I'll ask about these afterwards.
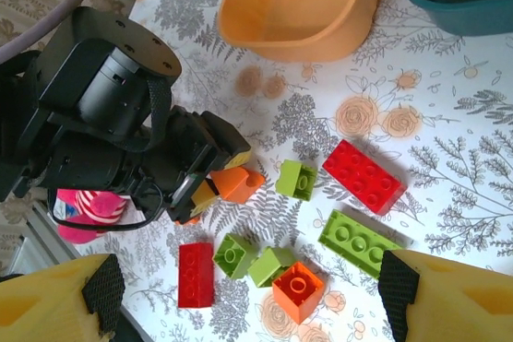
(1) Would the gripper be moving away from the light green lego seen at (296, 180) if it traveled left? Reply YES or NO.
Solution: YES
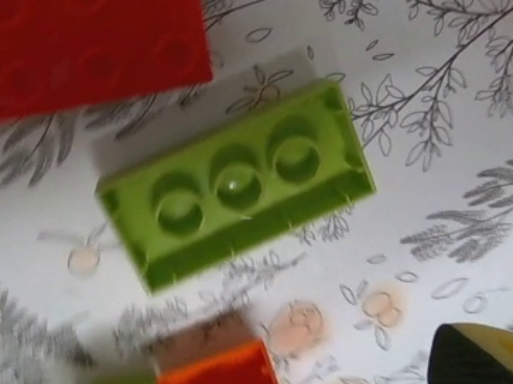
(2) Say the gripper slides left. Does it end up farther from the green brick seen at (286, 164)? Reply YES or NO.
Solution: YES
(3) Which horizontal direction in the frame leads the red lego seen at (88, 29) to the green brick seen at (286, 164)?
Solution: right
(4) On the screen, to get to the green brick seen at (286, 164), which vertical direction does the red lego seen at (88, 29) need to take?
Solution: down
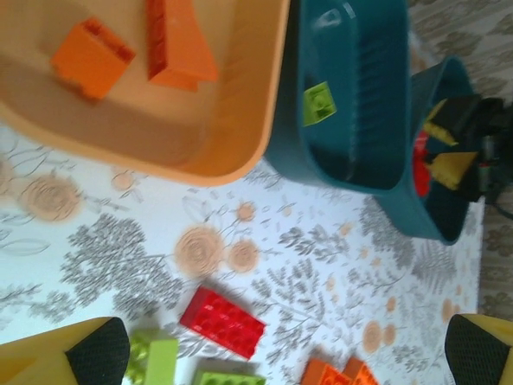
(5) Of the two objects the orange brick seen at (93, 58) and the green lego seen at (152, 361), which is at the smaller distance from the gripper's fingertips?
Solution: the green lego
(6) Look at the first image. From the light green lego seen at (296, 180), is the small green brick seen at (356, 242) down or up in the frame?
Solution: down
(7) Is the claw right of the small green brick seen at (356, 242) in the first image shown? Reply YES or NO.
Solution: NO
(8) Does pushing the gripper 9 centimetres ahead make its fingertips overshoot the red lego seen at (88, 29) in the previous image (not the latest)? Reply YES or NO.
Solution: YES
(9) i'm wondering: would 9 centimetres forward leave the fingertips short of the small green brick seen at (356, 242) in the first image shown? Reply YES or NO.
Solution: YES
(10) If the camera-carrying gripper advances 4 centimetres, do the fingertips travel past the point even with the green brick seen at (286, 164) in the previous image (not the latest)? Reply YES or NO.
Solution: NO
